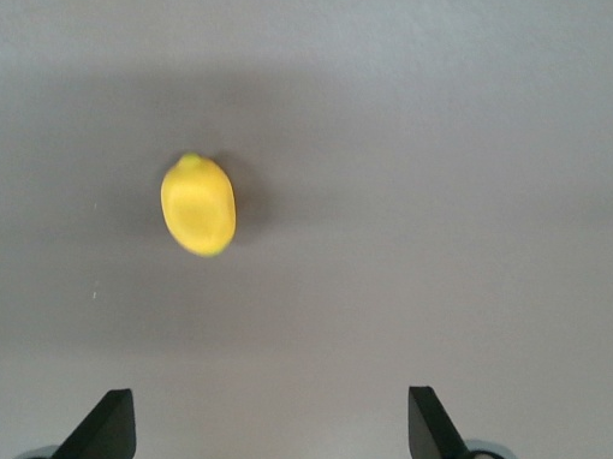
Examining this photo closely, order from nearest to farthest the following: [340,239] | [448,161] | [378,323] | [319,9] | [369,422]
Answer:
[319,9]
[448,161]
[340,239]
[378,323]
[369,422]

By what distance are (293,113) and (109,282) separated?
25.6cm

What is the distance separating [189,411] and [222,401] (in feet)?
0.139

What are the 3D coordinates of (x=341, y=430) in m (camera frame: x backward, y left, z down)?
(-0.540, -0.041, 0.234)

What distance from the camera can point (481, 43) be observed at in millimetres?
391

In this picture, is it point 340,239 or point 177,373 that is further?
point 177,373

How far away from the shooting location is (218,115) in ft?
1.365

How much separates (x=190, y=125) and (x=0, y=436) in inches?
17.79

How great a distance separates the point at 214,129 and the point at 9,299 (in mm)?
291

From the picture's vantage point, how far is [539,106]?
16.10 inches

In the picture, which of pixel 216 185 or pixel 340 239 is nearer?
pixel 216 185

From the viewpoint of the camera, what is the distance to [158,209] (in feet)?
1.470

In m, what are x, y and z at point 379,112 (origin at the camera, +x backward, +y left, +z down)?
(-0.413, -0.064, -0.104)

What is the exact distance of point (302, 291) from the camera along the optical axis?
47.7cm

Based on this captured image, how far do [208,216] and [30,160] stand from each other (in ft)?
0.617

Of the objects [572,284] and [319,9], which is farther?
[572,284]

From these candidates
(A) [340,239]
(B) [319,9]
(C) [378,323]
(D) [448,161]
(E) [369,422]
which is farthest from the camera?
(E) [369,422]

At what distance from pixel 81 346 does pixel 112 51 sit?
312 millimetres

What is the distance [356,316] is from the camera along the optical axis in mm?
486

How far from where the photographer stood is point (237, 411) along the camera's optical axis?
1.745 feet

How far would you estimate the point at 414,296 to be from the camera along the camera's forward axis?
1.563ft

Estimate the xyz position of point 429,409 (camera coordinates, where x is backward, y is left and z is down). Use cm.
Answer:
(-13.2, -3.5, 5.1)

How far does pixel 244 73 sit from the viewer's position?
0.403m
